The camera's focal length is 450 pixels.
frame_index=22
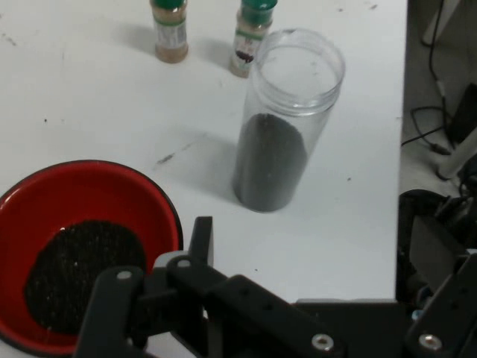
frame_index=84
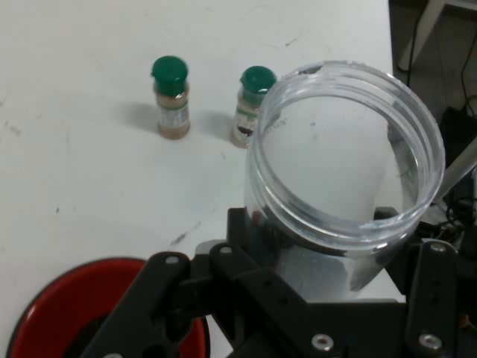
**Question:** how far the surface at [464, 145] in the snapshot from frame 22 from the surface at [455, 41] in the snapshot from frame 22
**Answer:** 50.1 centimeters

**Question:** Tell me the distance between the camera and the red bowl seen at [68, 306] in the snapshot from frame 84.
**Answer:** 38.9 centimeters

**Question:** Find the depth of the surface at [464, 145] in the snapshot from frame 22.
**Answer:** 101.2 centimeters

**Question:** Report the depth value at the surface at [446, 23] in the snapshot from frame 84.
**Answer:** 151.0 centimeters

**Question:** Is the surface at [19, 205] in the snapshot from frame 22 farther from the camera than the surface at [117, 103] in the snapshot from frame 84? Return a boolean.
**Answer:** false

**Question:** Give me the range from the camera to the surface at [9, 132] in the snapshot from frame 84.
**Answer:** 51.4 centimeters

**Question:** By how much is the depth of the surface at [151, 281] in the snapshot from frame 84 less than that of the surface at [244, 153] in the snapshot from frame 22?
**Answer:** 25.5 centimeters

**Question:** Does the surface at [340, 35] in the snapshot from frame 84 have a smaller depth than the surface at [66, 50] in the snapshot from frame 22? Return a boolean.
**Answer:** false

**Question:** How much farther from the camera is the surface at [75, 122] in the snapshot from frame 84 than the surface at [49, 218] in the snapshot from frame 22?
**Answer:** 13.9 centimeters

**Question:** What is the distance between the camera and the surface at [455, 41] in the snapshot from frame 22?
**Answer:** 135.5 centimeters

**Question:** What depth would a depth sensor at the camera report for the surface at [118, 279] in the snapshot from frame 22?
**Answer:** 12.7 centimeters

